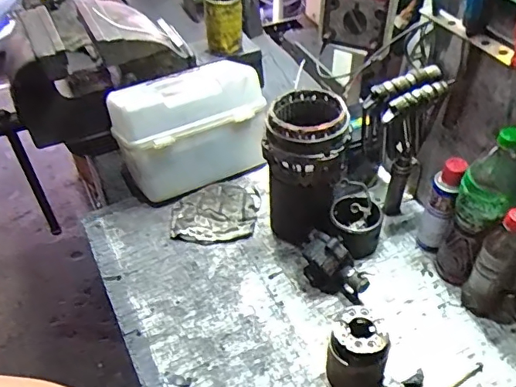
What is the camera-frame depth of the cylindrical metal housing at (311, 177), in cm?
83.6
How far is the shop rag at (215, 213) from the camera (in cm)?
93.2
